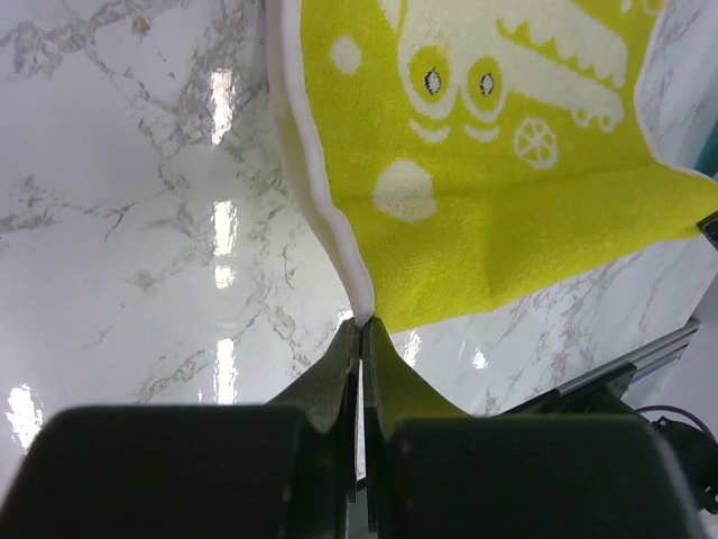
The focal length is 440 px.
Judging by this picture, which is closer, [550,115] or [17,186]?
[17,186]

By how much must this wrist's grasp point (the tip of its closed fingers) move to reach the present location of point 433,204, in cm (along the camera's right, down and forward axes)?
(3.2, -4.8, 4.4)

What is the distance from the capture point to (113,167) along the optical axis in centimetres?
14.9

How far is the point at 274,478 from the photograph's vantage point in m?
0.032

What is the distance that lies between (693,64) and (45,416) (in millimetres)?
447

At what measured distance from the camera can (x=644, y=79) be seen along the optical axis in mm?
293

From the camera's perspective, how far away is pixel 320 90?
0.543 feet

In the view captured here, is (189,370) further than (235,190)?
Yes

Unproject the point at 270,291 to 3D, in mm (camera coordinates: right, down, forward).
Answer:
(-45, 10, 210)

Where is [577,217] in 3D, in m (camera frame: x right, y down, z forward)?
(0.100, -0.026, 0.207)

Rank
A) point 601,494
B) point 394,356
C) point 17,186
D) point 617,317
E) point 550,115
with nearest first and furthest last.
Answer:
point 601,494 → point 394,356 → point 17,186 → point 550,115 → point 617,317

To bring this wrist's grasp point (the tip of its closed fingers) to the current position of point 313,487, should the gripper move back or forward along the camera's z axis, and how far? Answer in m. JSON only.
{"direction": "back", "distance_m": 0.099}

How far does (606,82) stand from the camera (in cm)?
25.8

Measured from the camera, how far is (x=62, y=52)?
0.128 metres

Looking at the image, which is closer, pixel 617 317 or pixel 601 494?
pixel 601 494

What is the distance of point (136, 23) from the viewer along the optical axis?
5.26 inches

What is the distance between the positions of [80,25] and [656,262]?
0.526 metres

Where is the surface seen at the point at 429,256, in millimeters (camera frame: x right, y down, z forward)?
(24, -5, 164)

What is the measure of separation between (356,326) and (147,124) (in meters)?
0.099

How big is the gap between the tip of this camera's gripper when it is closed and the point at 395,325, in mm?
13

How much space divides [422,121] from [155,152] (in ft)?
0.362

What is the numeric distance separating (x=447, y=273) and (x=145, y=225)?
114 millimetres

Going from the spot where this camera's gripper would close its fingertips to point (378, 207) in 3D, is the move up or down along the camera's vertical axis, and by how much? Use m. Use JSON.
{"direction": "up", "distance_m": 0.045}

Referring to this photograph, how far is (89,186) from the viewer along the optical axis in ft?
0.485

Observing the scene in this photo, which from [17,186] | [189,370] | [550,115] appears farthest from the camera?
[550,115]

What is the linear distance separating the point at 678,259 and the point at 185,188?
21.42 inches

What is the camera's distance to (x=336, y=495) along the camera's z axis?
0.201 ft
